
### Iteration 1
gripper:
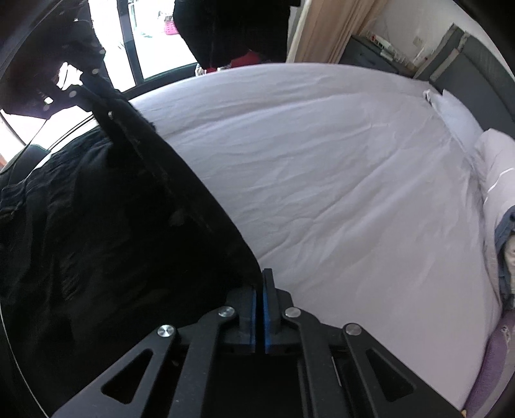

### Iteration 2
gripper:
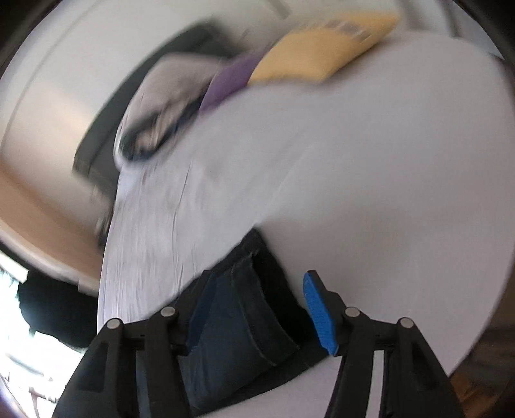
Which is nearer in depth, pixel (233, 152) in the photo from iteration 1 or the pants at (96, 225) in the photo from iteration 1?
pants at (96, 225) in the photo from iteration 1

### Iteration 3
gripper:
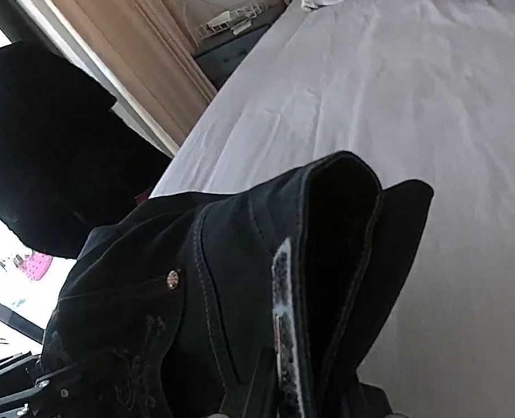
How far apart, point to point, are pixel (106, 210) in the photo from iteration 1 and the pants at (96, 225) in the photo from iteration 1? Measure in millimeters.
19
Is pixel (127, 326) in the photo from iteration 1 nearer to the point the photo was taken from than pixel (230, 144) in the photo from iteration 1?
yes
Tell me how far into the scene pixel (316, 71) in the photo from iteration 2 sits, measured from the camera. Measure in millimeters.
334
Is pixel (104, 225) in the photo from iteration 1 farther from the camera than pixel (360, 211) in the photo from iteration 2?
no
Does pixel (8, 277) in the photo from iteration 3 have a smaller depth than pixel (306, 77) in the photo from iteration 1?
no
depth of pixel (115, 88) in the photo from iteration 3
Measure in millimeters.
1416
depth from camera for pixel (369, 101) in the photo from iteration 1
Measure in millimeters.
341
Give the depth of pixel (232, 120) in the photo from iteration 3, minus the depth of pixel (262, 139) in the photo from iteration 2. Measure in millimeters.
203
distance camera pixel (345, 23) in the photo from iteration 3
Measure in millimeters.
724
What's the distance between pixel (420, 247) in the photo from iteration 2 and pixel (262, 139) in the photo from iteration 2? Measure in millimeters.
366
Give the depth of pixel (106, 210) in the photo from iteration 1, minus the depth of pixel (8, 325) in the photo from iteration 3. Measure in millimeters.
-876
